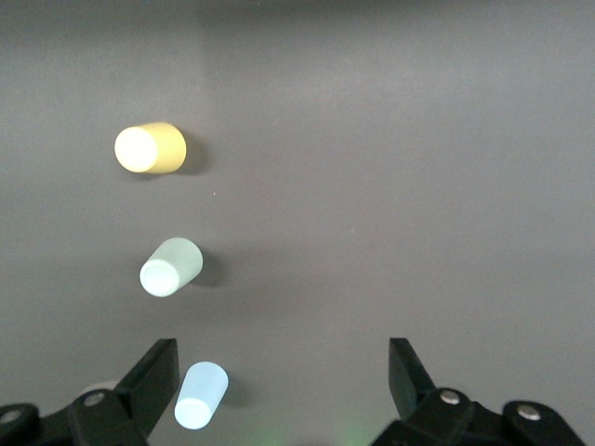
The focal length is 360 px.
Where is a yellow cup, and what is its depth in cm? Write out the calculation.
Position in the image: (152, 148)
Edge pixels: (114, 148), (186, 148)
Apparent size = 186 − 114 = 72 px
Actual size ≈ 10.1 cm
Distance from the camera = focal length × actual size ÷ apparent size = 360 × 10.1 ÷ 72 = 50.5 cm
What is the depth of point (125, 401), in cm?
11.4
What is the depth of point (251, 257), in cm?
58.1
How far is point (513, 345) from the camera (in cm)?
61.4
